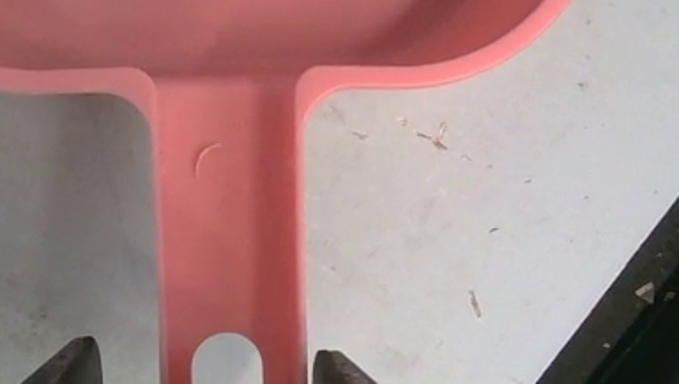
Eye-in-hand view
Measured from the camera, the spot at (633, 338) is 198 millimeters away.
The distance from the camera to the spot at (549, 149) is 184 millimeters.
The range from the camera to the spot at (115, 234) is 163 millimeters.
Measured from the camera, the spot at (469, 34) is 155 millimeters away.
